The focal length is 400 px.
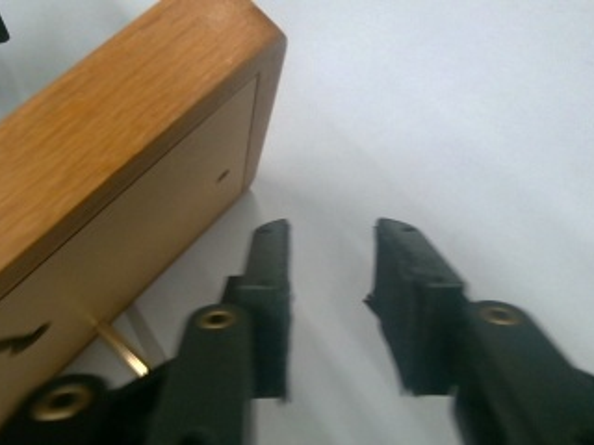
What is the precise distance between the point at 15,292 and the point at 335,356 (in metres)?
0.113

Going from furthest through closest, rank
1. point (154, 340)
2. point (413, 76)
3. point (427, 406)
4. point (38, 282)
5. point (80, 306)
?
point (413, 76) > point (154, 340) > point (427, 406) > point (80, 306) > point (38, 282)

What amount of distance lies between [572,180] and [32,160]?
0.636 ft

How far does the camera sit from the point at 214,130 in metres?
0.088

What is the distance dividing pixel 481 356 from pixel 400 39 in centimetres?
20.7

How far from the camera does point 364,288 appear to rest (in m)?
0.165

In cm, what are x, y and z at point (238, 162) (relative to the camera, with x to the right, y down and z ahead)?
(-2.0, -2.1, 13.9)

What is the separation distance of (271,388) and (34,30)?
0.319m

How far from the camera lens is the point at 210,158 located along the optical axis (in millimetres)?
102

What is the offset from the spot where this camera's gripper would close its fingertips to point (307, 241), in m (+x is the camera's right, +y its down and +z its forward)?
(-0.005, 0.002, 0.066)

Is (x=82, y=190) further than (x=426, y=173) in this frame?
No

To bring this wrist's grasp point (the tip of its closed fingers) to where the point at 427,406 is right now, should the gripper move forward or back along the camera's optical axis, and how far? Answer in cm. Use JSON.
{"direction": "forward", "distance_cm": 3.0}

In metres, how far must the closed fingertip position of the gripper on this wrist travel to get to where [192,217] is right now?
0.061

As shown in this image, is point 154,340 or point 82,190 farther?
point 154,340

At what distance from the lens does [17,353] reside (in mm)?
89

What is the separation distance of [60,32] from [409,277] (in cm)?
30.6

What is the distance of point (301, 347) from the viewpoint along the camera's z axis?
0.520ft

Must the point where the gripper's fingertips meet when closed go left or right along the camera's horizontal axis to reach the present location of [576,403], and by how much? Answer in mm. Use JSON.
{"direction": "right", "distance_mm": 26}

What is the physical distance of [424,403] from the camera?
0.469ft

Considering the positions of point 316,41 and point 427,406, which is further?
point 316,41

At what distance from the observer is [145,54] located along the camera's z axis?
0.296 feet

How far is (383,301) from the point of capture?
9.6cm

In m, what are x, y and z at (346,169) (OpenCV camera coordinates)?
(0.023, -0.025, 0.192)

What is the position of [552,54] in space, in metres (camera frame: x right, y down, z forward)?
(0.130, -0.086, 0.203)

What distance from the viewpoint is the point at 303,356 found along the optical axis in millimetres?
157

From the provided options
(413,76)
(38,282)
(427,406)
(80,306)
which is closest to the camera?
(38,282)

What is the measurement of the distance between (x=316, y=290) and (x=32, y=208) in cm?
11.2
